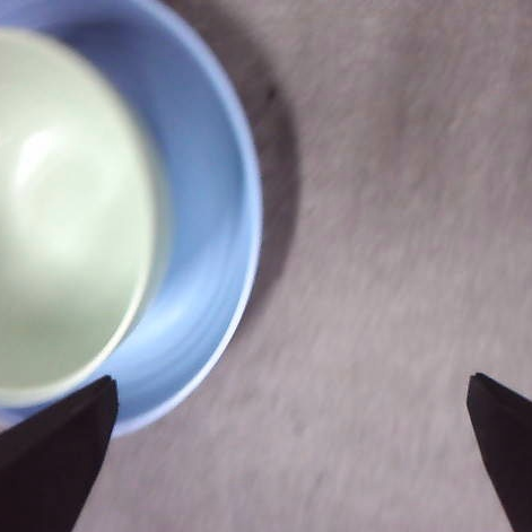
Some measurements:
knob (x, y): knob not found
the bowl located at column 28, row 216 left or right of hand: left
